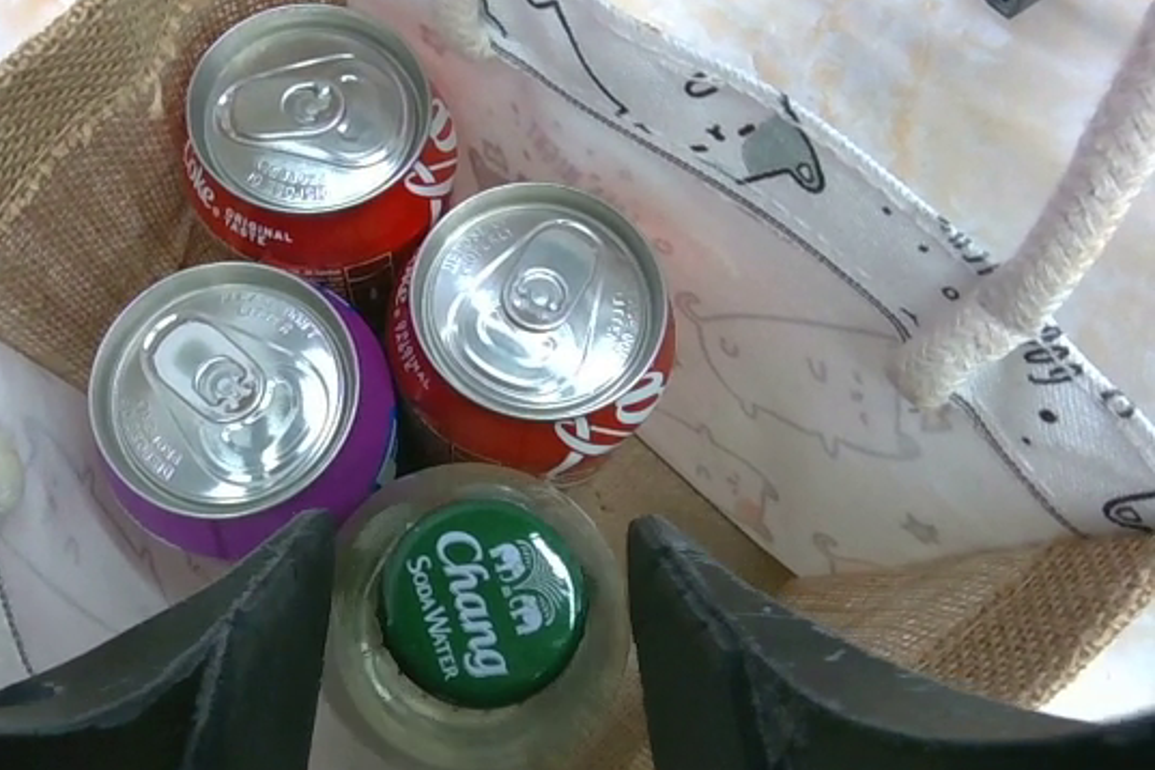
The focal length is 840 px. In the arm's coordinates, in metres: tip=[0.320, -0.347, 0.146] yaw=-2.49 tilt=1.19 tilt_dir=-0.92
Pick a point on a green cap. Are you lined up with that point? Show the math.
Green cap: pixel (482, 590)
Going straight down, the gripper lands at: (483, 537)
Offset right in the image ≈ -0.001 m
Offset up in the image ≈ -0.011 m
Image right, in the arm's axes = (cos(yaw), sin(yaw)) = (cos(-2.49), sin(-2.49)) = (-0.795, -0.606)
Image up, in the arm's axes = (-sin(yaw), cos(yaw)) = (0.606, -0.795)
Move = offset right × image right + offset up × image up = -0.001 × (-0.795, -0.606) + (-0.011) × (0.606, -0.795) = (-0.006, 0.009) m
Target = tip + move = (0.320, -0.347) + (-0.006, 0.009) = (0.314, -0.338) m
Length of the move = √((-0.006)² + 0.009²) = 0.011 m
Lined up (within 0.02 m)? 0.011 < 0.02, so yes
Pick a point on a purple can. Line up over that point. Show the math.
Purple can: pixel (239, 386)
Going straight down, the gripper lands at: (483, 537)
Offset right in the image ≈ -0.049 m
Offset up in the image ≈ 0.032 m
Image right, in the arm's axes = (cos(yaw), sin(yaw)) = (cos(-2.49), sin(-2.49)) = (-0.795, -0.606)
Image up, in the arm's axes = (-sin(yaw), cos(yaw)) = (0.606, -0.795)
Move = offset right × image right + offset up × image up = -0.049 × (-0.795, -0.606) + 0.032 × (0.606, -0.795) = (0.058, 0.004) m
Target = tip + move = (0.320, -0.347) + (0.058, 0.004) = (0.378, -0.343) m
Length of the move = √(0.058² + 0.004²) = 0.058 m
Lined up to begin with (within 0.02 m)? 0.058 ≥ 0.02, so no
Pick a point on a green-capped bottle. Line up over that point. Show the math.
Green-capped bottle: pixel (478, 633)
Going straight down, the gripper lands at: (483, 537)
Offset right in the image ≈ -0.001 m
Offset up in the image ≈ -0.017 m
Image right, in the arm's axes = (cos(yaw), sin(yaw)) = (cos(-2.49), sin(-2.49)) = (-0.795, -0.606)
Image up, in the arm's axes = (-sin(yaw), cos(yaw)) = (0.606, -0.795)
Move = offset right × image right + offset up × image up = -0.001 × (-0.795, -0.606) + (-0.017) × (0.606, -0.795) = (-0.010, 0.014) m
Target = tip + move = (0.320, -0.347) + (-0.010, 0.014) = (0.310, -0.333) m
Length of the move = √((-0.010)² + 0.014²) = 0.017 m
Lined up to begin with (within 0.02 m)? 0.017 < 0.02, so yes
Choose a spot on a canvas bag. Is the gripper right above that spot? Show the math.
Canvas bag: pixel (1, 192)
Going straight down, the gripper lands at: (483, 537)
Offset right in the image ≈ -0.097 m
Offset up in the image ≈ 0.068 m
Image right, in the arm's axes = (cos(yaw), sin(yaw)) = (cos(-2.49), sin(-2.49)) = (-0.795, -0.606)
Image up, in the arm's axes = (-sin(yaw), cos(yaw)) = (0.606, -0.795)
Move = offset right × image right + offset up × image up = -0.097 × (-0.795, -0.606) + 0.068 × (0.606, -0.795) = (0.118, 0.005) m
Target = tip + move = (0.320, -0.347) + (0.118, 0.005) = (0.438, -0.342) m
Length of the move = √(0.118² + 0.005²) = 0.118 m
Lined up (within 0.02 m)? 0.118 ≥ 0.02, so no
